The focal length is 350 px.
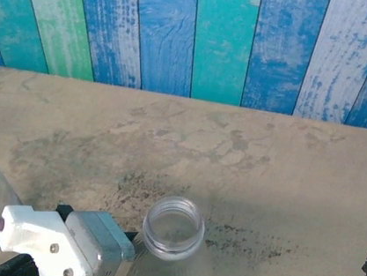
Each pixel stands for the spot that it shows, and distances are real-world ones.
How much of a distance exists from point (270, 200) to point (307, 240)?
73mm

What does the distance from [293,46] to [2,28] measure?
51.8 centimetres

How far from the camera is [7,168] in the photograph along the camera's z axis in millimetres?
501

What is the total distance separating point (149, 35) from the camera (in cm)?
59.2

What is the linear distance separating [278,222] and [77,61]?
46.4 centimetres

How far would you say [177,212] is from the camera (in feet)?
0.77

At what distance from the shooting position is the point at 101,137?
0.55 m

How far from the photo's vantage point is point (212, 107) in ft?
2.03

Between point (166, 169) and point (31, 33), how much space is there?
37.1 cm

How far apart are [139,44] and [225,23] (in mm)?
155

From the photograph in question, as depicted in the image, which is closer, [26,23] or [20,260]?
[20,260]

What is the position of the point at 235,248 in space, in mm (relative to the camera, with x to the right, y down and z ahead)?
(65, 138, 420)

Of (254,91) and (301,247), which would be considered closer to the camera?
(301,247)

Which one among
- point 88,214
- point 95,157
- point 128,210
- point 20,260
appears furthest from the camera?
point 95,157

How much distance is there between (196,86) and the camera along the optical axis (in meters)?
0.64

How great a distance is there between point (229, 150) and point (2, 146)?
1.136 feet

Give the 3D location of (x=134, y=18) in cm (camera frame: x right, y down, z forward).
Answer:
(-8.0, -19.5, 57.8)

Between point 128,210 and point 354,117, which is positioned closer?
point 128,210

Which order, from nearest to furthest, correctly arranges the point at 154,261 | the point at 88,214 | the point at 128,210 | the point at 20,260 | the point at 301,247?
the point at 20,260 < the point at 88,214 < the point at 154,261 < the point at 301,247 < the point at 128,210

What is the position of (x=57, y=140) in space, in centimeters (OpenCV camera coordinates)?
(-19.6, 0.5, 54.5)

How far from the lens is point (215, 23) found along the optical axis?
1.809 ft

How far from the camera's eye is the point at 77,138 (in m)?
0.55

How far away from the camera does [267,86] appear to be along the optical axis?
1.976 ft
